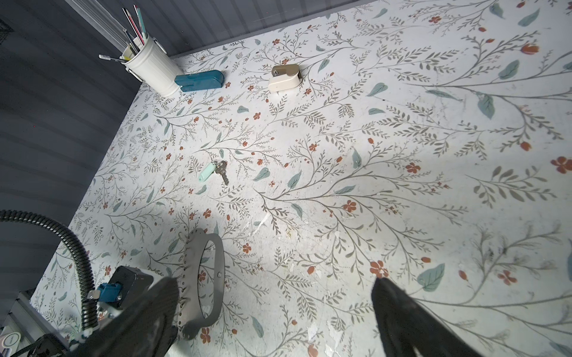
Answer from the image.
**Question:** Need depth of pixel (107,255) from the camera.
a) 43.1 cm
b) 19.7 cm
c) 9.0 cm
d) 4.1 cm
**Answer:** a)

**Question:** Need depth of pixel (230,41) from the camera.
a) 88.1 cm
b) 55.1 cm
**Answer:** b)

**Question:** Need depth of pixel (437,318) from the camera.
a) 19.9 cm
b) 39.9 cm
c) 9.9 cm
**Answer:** a)

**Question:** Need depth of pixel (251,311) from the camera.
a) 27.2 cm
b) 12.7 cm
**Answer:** a)

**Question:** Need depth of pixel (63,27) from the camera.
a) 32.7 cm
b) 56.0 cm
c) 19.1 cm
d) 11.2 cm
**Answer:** b)

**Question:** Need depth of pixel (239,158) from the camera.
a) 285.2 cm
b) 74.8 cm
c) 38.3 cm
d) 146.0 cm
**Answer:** c)

